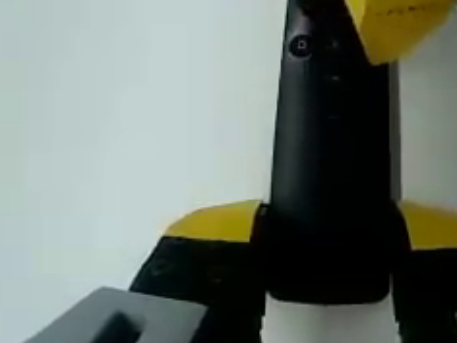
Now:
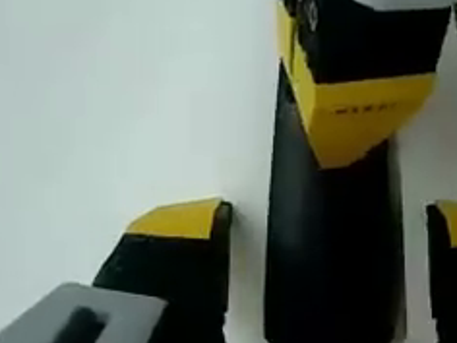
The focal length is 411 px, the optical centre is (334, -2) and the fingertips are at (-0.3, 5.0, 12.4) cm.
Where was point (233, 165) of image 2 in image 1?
[236, 145]
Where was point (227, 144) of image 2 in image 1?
[230, 127]
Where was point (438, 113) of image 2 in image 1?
[447, 44]
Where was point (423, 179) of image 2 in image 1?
[424, 124]
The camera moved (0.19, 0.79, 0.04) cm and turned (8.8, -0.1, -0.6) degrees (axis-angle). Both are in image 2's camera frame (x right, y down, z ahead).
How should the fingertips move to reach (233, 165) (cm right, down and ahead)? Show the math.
Match in image 1: (236, 145)
Lens distortion: too large to triangulate
Depth by eye ≈ 13.3 cm
Right of the camera ≈ -3.5 cm
Down from the camera ≈ 5.9 cm
From the fingertips = (right, down, depth) − fingertips = (-3.5, 5.9, 13.3) − (-0.3, 5.0, 12.4) = (-3.2, 0.9, 0.9) cm
Would the fingertips close on that exact spot? maybe
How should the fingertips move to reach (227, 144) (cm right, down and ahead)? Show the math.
Match in image 1: (230, 127)
Lens distortion: too large to triangulate
Depth by eye ≈ 13.9 cm
Right of the camera ≈ -3.9 cm
Down from the camera ≈ 5.3 cm
From the fingertips = (right, down, depth) − fingertips = (-3.9, 5.3, 13.9) − (-0.3, 5.0, 12.4) = (-3.6, 0.3, 1.5) cm
Would the fingertips close on that exact spot? maybe
